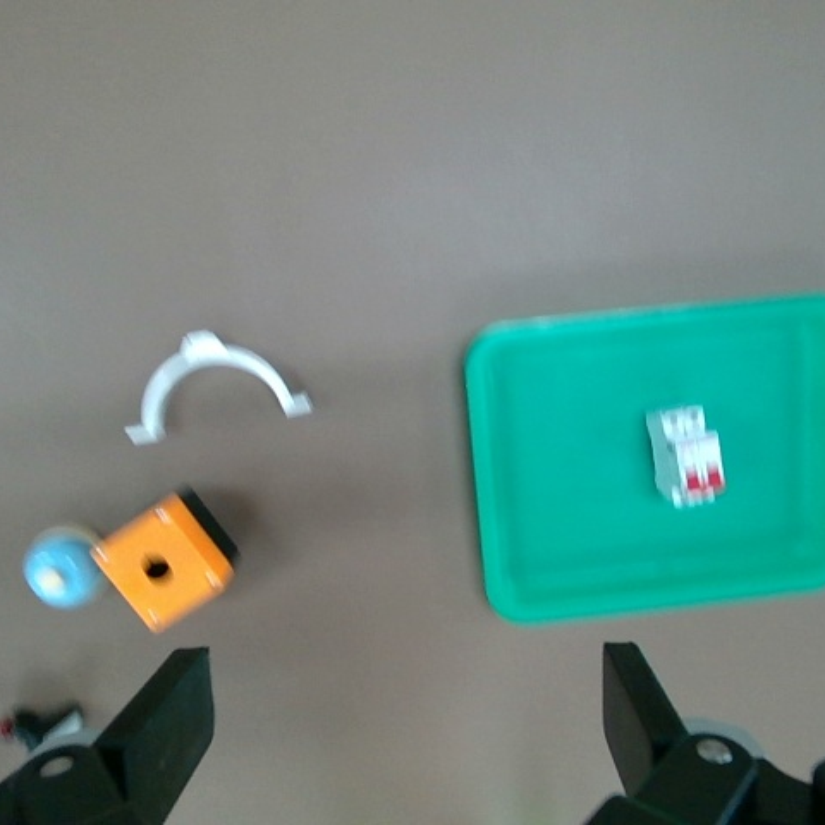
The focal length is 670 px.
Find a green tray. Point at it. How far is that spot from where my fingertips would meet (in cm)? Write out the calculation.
Where the fingertips would meet: pixel (407, 657), depth ≈ 16.4 cm
Green tray: pixel (550, 568), depth ≈ 61.3 cm
Ahead = object depth - fingertip depth = 61.3 - 16.4 = 44.9 cm
Right of the fingertips ≈ 10.3 cm
Down from the fingertips ≈ 8.1 cm
Total distance = √(ahead² + right² + down²) = √(44.9² + 10.3² + 8.1²) = 46.8 cm
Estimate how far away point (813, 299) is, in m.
0.56
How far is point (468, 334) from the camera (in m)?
0.57
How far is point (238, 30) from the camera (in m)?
0.52
